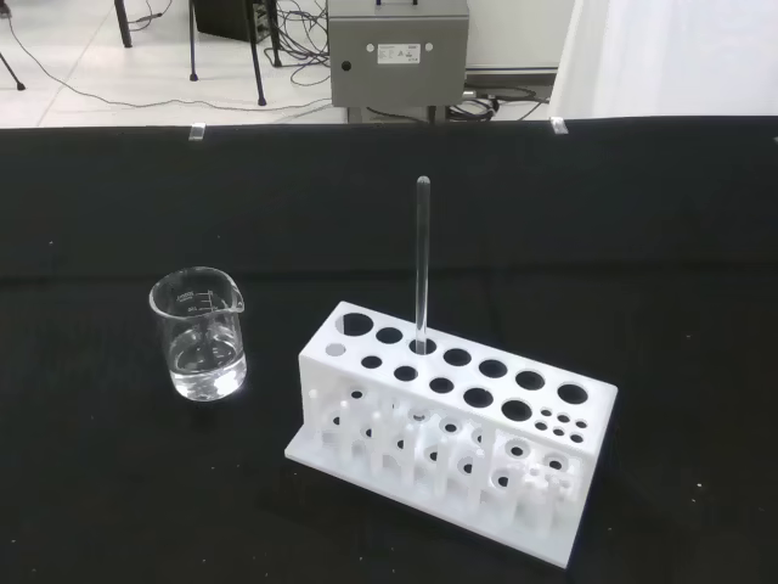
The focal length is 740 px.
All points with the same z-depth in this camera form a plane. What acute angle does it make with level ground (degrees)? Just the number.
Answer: 51
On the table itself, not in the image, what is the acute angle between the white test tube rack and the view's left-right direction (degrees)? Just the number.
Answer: 25
